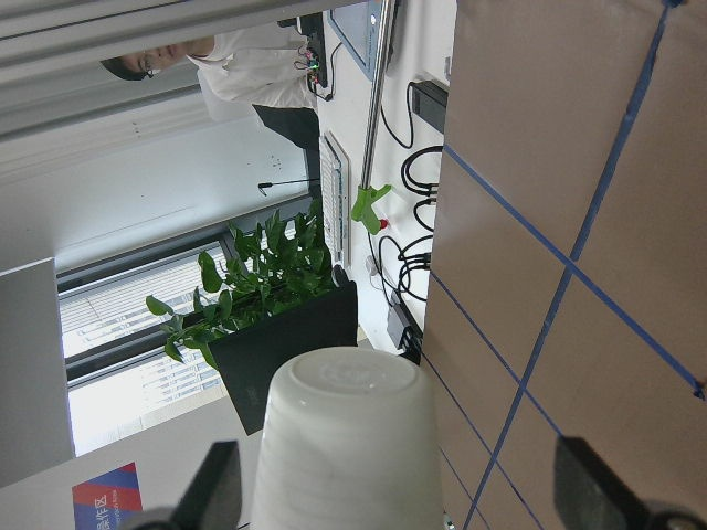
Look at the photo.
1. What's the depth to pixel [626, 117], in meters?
0.39 m
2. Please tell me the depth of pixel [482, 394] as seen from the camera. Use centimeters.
82 cm
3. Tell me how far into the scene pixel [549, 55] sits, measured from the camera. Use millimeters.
442 mm
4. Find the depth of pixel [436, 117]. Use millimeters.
739 mm
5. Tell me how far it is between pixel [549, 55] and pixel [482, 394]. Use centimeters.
55 cm
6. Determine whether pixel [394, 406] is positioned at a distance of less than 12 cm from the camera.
No
